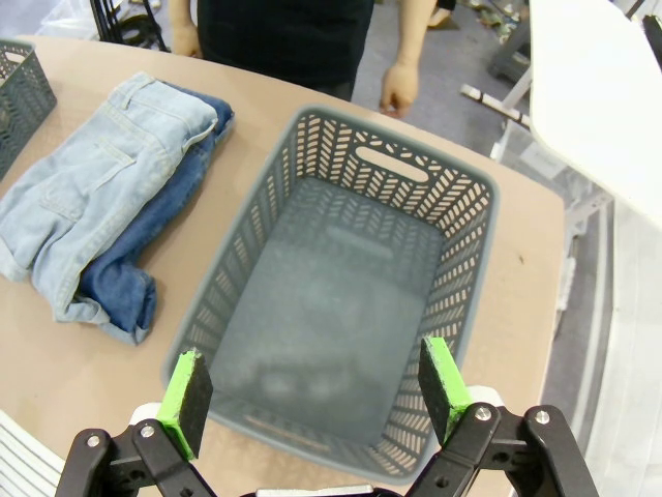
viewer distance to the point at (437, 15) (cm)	187
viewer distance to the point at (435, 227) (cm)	46
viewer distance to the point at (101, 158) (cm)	38
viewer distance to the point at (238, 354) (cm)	39
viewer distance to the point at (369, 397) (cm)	39
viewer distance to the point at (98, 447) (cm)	8
